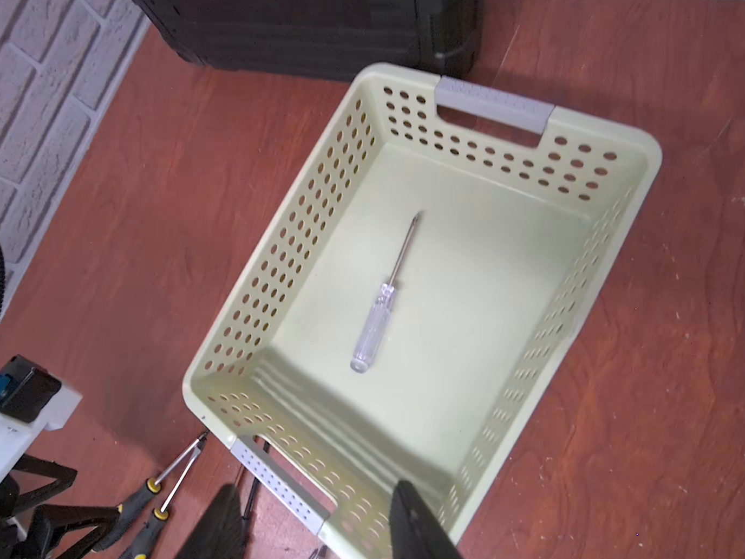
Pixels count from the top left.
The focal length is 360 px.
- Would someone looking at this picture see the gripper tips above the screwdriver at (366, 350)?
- No.
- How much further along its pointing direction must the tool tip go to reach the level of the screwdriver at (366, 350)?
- Close to 20.4 cm.
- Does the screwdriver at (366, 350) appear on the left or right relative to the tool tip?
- Right, that's it.
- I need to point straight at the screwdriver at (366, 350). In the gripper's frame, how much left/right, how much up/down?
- The gripper should go 3.6 cm to the right and 9.3 cm down.
